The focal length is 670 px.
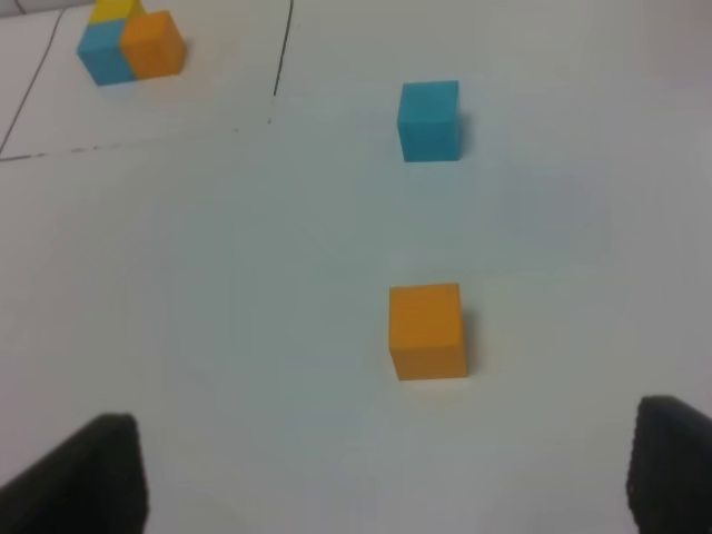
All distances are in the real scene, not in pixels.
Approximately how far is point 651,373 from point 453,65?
301mm

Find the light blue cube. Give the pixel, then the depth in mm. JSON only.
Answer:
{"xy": [428, 120], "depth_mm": 455}

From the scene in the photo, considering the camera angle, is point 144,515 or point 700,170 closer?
point 144,515

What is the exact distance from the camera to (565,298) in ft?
1.304

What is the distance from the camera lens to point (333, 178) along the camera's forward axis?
49.4cm

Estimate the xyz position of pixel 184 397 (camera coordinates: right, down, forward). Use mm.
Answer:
(-101, 76, 403)

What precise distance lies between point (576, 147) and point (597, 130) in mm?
22

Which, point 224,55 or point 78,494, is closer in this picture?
point 78,494

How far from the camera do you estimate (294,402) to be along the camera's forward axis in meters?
0.388

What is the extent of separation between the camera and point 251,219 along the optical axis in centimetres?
48.3

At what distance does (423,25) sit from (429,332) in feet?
1.106

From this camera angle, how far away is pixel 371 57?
57.4cm

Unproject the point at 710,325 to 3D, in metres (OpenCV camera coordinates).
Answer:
(0.195, 0.030, 0.371)

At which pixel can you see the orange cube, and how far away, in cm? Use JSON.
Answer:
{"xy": [426, 329], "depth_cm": 36.2}

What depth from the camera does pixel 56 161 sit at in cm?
56.4

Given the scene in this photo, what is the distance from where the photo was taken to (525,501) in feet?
1.090

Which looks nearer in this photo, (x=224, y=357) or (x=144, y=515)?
(x=144, y=515)

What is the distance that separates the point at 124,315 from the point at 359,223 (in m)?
0.170

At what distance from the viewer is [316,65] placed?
22.91 inches
